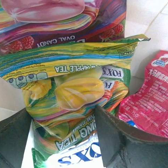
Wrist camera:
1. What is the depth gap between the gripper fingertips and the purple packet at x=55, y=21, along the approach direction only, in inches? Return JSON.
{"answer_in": 0.6}
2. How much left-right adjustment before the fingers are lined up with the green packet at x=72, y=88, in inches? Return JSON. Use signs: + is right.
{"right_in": 0.4}
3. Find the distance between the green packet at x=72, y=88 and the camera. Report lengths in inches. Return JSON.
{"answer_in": 4.4}
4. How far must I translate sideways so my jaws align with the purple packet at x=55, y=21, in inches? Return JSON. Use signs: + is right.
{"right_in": -0.1}
